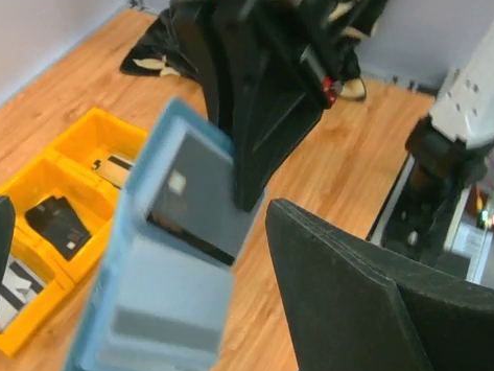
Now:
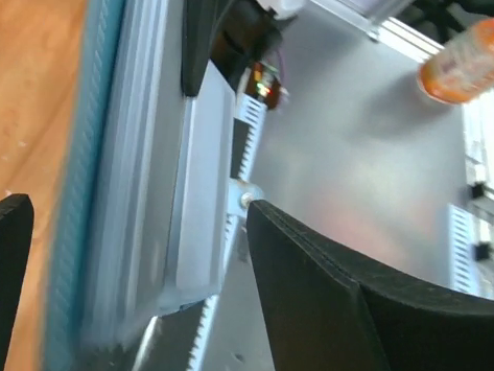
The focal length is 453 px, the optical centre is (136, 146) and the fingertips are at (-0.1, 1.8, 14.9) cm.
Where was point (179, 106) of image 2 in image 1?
[241, 221]
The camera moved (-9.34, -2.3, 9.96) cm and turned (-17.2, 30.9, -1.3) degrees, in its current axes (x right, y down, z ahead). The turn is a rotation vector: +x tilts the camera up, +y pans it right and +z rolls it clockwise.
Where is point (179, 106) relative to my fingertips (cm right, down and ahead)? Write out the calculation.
In image 1: (241, 221)
Lens distortion: small
With the camera's turn undone = (241, 221) rotated by (17.2, -30.9, 1.3) degrees = (-12, 80)
Disparity in x = -12 - 179 = -191 px
Pixels from centre = -12 - 136 = -148 px
Depth = (focal length * move right - pixels from centre * move ahead) / disparity = (453 * (-9.34) - (-148) * 9.96) / (-191) = (-4231.02 - (-1474.08)) / (-191) = -2756.94 / (-191) = 14.4 cm
Right of the camera = (x - centre x) * depth / focal length = (179 - 136) * 14.4 / 453 = 1.4 cm
Down from the camera = (y - centre y) * depth / focal length = (106 - 146) * 14.4 / 453 = -1.3 cm
Offset = (right, down, depth) - fingertips = (1.4, -1.3, 14.4) - (-0.1, 1.8, 14.9) = (1.5, -3.1, -0.5) cm
Would closing now pinch that exact spot? no
